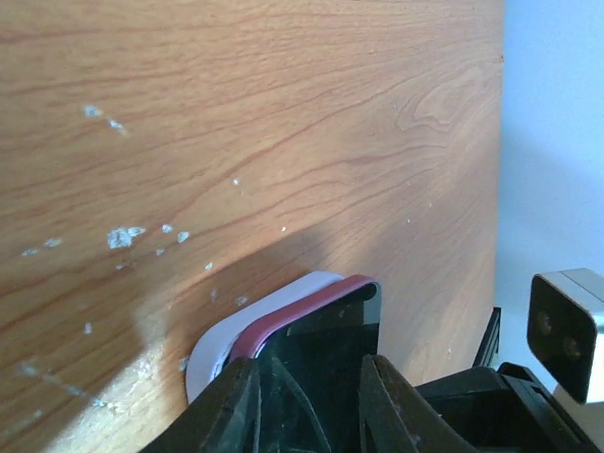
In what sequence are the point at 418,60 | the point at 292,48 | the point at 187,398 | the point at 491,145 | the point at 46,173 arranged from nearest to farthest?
1. the point at 46,173
2. the point at 187,398
3. the point at 292,48
4. the point at 418,60
5. the point at 491,145

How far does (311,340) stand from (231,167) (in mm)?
57

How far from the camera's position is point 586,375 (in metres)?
0.146

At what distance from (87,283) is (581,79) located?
54.8 cm

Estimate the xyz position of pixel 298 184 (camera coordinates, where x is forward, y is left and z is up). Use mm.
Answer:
(145, 1, 15)

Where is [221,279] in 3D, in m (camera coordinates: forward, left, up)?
(0.117, 0.024, -0.016)

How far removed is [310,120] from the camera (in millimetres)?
147

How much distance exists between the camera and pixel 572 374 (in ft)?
0.505

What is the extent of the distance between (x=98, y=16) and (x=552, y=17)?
1.717 ft

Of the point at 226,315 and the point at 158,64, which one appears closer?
the point at 158,64

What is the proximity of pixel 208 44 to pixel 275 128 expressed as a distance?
0.034m

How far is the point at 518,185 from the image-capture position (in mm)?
525

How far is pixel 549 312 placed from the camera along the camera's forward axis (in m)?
0.165

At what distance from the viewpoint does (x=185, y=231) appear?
0.105 metres

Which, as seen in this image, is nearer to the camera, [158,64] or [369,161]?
[158,64]

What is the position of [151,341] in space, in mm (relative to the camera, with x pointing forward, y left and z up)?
(98, 37, -29)

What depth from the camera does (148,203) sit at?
0.095m

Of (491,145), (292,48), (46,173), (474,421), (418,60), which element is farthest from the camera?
(491,145)

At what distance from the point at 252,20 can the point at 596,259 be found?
564 mm

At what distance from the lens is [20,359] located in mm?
75

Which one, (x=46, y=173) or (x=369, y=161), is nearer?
(x=46, y=173)

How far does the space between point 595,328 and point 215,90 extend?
0.150 meters

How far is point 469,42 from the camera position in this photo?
1.062 ft
